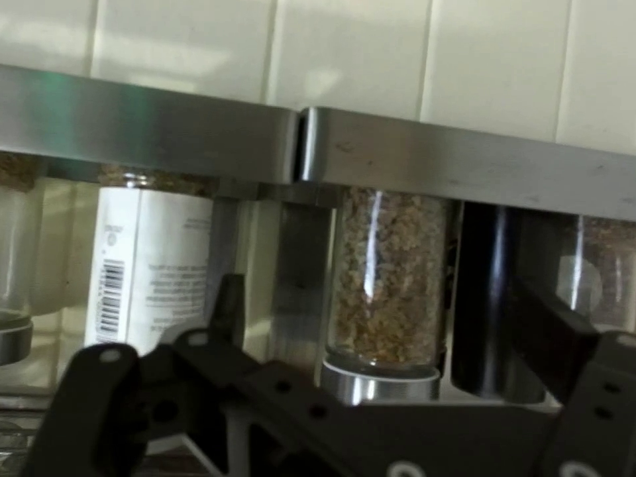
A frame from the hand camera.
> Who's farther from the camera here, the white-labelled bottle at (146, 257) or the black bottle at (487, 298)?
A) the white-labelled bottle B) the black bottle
B
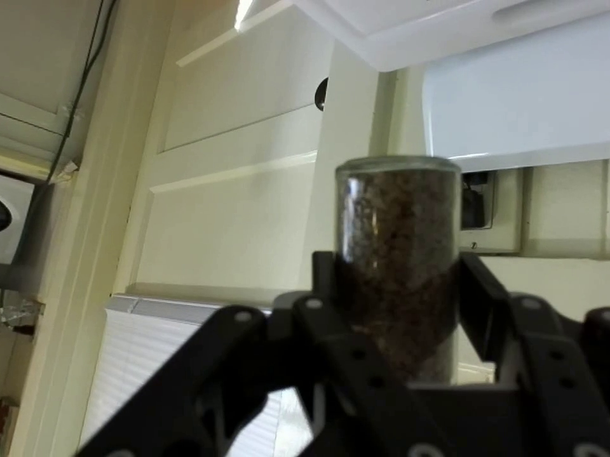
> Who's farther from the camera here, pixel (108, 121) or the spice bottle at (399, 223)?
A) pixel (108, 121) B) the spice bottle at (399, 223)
A
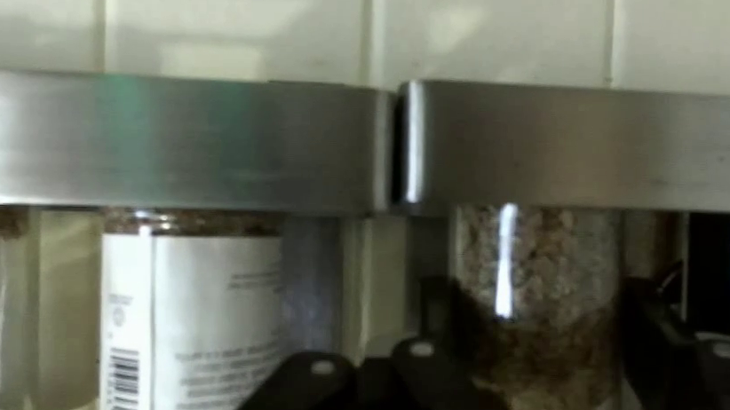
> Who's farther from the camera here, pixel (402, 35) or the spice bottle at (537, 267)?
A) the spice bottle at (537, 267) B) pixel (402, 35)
B
